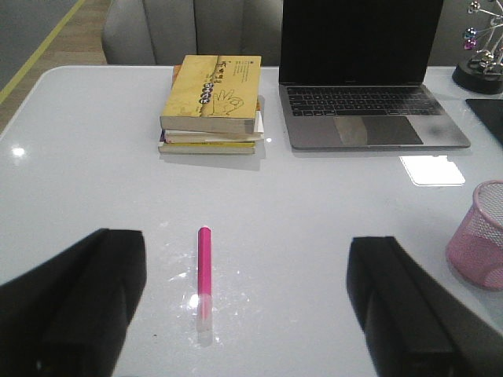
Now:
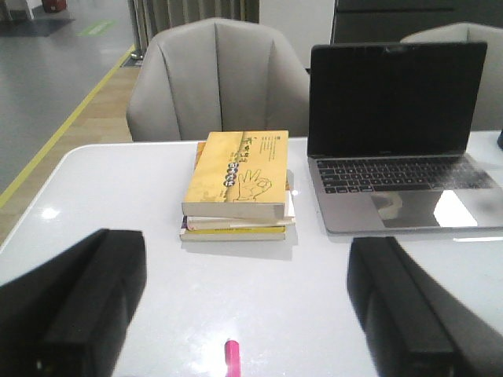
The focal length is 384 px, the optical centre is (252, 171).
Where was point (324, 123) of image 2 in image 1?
[295, 51]
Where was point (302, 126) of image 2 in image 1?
[274, 55]
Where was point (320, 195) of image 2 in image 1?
[288, 118]
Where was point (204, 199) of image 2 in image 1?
[181, 114]
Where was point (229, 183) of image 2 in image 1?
[204, 101]
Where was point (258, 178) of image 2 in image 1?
[231, 97]
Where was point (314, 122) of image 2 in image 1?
[286, 51]
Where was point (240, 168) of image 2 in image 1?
[214, 88]
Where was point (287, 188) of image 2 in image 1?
[257, 109]
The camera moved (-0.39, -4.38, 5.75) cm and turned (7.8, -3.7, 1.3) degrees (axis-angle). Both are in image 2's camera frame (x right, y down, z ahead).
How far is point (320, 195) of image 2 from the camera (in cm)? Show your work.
In image 1: (288, 118)
Lens distortion: small
Without the rotation = (288, 118) rotated by (-7.8, 3.7, -1.3) degrees = (312, 169)
Parallax in y = 169 − 195 = -26 px
Pixels from centre = 169 − 171 = -2 px
Depth = (focal length × move down − pixels from centre × move ahead) / parallax = (384 × (-4.38) − (-2) × 5.75) / (-26) = (-1681.92 − (-11.5)) / (-26) = -1670.42 / (-26) = 64.2 cm
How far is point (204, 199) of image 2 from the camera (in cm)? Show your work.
In image 1: (181, 114)
Lens distortion: small
Without the rotation = (181, 114) rotated by (-7.8, 3.7, -1.3) degrees = (206, 168)
Parallax in y = 168 − 199 = -31 px
Pixels from centre = 168 − 171 = -3 px
Depth = (focal length × move down − pixels from centre × move ahead) / parallax = (384 × (-4.38) − (-3) × 5.75) / (-31) = (-1681.92 − (-17.25)) / (-31) = -1664.67 / (-31) = 53.7 cm
